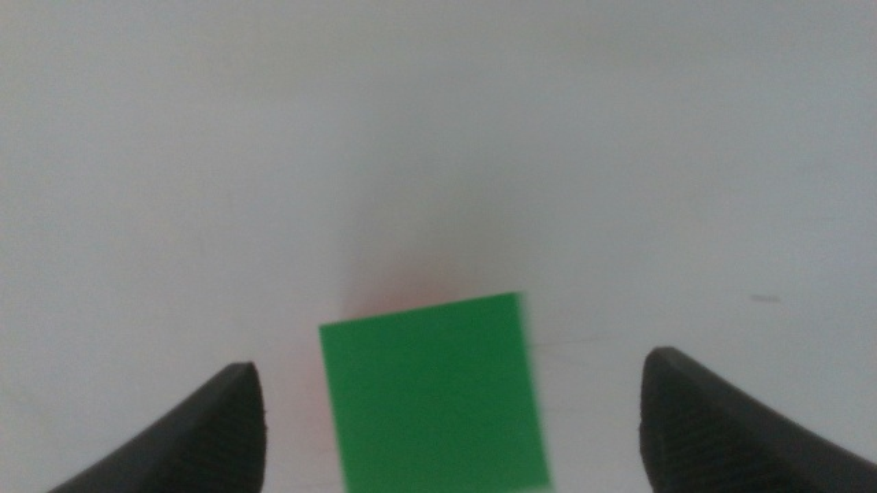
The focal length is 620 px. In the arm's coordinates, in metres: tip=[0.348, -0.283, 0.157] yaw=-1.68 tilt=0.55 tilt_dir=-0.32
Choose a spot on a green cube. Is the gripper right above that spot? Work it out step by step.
Green cube: at (432, 397)
Where the gripper would land: (451, 391)
Error right in the picture ≈ -0.004 m
Error up in the picture ≈ -0.001 m
Picture right, in the arm's axes = (cos(yaw), sin(yaw)) = (cos(-1.68), sin(-1.68)) = (-0.109, -0.994)
Picture up, in the arm's axes = (-sin(yaw), cos(yaw)) = (0.994, -0.109)
Move = error right × picture right + error up × picture up = -0.004 × (-0.109, -0.994) + (-0.001) × (0.994, -0.109) = (-0.001, 0.004) m
Goal = tip + move = (0.348, -0.283) + (-0.001, 0.004) = (0.347, -0.279) m
Distance to move = √((-0.001)² + 0.004²) = 0.004 m
Lined up (within 0.02 m)? 0.004 < 0.02, so yes
